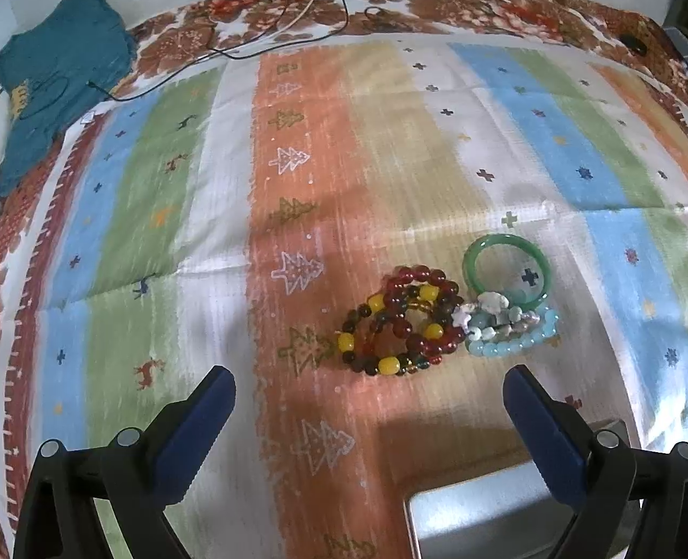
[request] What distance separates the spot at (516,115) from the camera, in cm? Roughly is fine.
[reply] 34
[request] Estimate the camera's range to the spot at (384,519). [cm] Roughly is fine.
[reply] 18
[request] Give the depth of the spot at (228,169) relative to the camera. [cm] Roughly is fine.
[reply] 32
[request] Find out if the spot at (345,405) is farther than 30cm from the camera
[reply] no
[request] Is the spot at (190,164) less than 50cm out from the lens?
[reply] yes
